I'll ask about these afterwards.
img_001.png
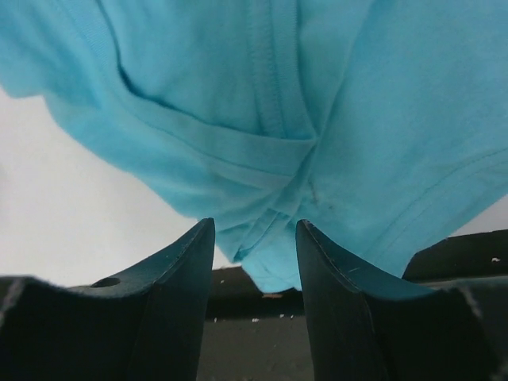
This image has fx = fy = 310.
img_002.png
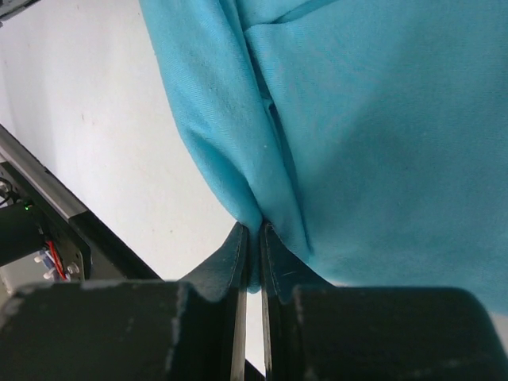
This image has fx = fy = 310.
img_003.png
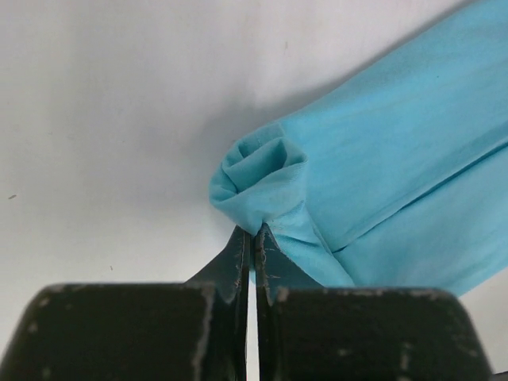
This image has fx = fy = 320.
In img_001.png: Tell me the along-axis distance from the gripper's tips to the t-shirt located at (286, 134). That'd be 36 millimetres.
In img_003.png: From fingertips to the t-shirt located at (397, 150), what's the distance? That's about 97 millimetres.
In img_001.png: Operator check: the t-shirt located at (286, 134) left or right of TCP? The t-shirt located at (286, 134)? right.
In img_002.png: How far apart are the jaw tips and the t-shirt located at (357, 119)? 65 millimetres, roughly.
